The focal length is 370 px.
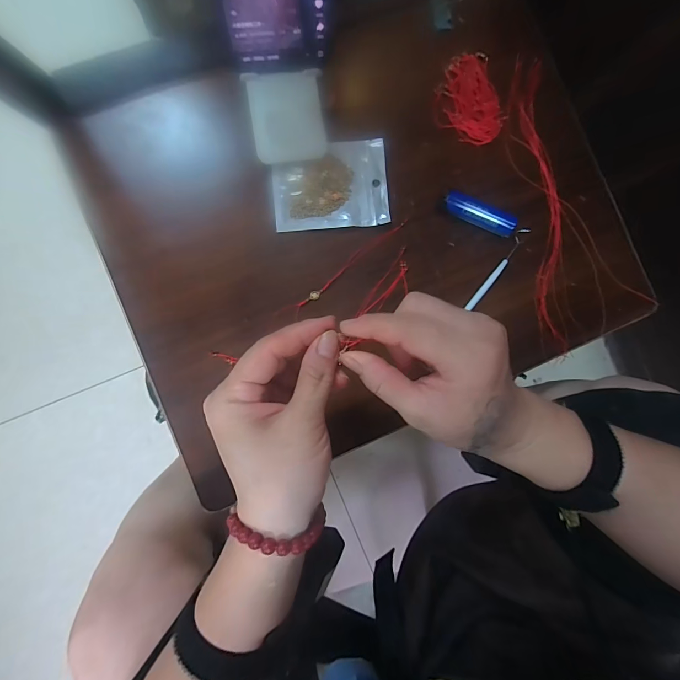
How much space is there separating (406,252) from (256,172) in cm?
16.6

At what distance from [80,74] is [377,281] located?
1.040 feet

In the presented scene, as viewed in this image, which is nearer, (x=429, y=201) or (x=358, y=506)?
(x=429, y=201)

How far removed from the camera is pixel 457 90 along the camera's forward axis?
0.35 m

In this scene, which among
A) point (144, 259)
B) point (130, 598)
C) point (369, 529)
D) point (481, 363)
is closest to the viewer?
point (481, 363)

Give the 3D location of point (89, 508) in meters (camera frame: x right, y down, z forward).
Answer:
(-0.487, 0.325, 0.754)

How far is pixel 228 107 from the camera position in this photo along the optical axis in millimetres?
348

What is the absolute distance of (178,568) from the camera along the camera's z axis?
0.957ft

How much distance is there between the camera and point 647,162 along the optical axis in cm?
59.3

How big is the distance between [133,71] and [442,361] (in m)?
0.38

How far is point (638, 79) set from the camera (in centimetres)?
56.6

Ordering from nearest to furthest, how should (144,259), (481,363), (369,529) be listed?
(481,363) → (144,259) → (369,529)

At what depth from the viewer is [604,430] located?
0.25 metres

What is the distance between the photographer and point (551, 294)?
1.175 feet

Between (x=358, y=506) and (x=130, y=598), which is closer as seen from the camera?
(x=130, y=598)

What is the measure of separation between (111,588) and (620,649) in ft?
1.32

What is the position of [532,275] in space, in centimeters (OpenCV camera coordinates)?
(19.1, -6.4, 35.5)

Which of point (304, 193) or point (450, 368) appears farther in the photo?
point (304, 193)

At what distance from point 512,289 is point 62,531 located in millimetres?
905

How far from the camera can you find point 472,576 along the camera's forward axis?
1.272 feet

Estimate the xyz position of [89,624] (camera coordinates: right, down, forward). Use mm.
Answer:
(-168, 190, 265)

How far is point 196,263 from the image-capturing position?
0.35m

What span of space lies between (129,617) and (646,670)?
0.41 meters
